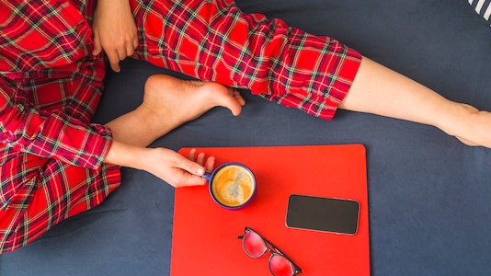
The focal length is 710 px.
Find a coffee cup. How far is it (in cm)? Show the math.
Position in the image: (231, 185)
Edges: (202, 176), (255, 191)
Apparent size = sqrt((255 - 202)^2 + (191 - 176)^2) = 55 px
True size ≈ 10.8 cm
Distance from the camera = focal length * true size / apparent size = 710 * 10.8 / 55 = 139.4 cm
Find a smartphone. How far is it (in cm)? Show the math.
Position in the image: (323, 213)
Edges: (287, 210), (359, 217)
Apparent size = sqrt((359 - 287)^2 + (217 - 210)^2) = 72 px
True size ≈ 14.3 cm
Distance from the camera = focal length * true size / apparent size = 710 * 14.3 / 72 = 141.0 cm
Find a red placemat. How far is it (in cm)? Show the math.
Position in the image: (266, 214)
Edges: (172, 257), (367, 200)
Apparent size = sqrt((367 - 172)^2 + (257 - 200)^2) = 203 px
True size ≈ 40.7 cm
Distance from the camera = focal length * true size / apparent size = 710 * 40.7 / 203 = 142.3 cm
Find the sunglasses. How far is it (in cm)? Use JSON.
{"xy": [275, 255], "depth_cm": 138.8}
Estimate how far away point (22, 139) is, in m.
1.351
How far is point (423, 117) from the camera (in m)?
1.415
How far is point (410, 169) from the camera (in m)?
1.429
